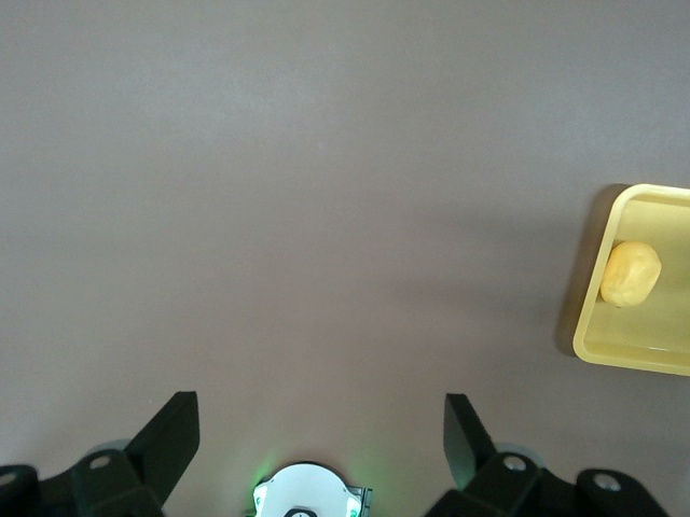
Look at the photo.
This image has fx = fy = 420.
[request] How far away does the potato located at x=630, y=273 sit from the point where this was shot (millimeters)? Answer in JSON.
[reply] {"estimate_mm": 542}
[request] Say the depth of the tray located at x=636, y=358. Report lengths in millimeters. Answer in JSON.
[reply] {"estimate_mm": 604}
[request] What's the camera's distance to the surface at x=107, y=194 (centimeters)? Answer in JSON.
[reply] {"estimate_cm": 61.2}
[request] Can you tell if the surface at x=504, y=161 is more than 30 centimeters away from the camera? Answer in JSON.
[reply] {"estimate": true}
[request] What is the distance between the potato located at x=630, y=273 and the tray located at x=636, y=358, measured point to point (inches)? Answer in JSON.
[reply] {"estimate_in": 5.9}
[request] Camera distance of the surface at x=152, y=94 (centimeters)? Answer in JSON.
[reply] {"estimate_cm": 57.0}
